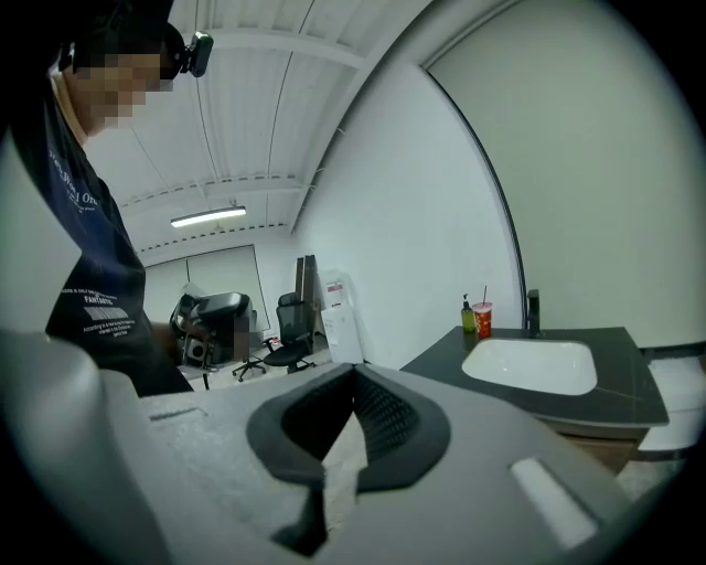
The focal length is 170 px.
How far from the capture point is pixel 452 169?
69.2 centimetres

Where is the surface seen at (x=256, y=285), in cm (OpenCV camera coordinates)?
(-230.6, 2.1, 353.8)

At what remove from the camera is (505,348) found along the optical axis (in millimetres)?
489

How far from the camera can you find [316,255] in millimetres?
2736

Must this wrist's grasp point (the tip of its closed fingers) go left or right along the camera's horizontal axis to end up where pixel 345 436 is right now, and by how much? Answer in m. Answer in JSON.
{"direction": "left", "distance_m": 0.066}

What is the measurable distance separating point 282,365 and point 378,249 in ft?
4.994

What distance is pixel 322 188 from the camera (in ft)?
6.669

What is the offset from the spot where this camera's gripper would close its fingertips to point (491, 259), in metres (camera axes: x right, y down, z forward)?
(0.642, -0.168, 0.545)

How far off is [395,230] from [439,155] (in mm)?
561

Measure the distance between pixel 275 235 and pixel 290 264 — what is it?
2.603 ft

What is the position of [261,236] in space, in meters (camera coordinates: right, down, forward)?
(-2.207, -1.122, 3.543)

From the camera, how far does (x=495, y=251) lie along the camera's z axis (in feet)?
2.049

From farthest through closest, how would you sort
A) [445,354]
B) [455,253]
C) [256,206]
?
[256,206], [455,253], [445,354]

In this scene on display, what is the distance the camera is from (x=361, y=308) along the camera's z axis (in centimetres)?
179.2

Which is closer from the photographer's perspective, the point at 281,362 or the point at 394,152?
the point at 394,152

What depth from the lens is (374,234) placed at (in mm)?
1354

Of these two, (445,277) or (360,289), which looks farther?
(360,289)

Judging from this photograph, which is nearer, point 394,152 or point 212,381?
point 394,152

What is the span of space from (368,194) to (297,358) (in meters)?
1.749

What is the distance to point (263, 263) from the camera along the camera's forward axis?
3.558 m

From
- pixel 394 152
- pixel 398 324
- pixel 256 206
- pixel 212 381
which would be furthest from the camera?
pixel 256 206

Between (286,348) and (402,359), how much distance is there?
54.76 inches

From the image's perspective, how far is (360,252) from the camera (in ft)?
5.218

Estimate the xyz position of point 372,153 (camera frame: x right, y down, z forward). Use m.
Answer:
(0.133, -1.056, 1.144)

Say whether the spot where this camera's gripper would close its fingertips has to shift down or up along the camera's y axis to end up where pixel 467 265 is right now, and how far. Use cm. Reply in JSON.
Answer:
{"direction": "up", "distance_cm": 15.1}

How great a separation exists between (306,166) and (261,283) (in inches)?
105.74

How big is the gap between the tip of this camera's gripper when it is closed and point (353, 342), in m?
1.872
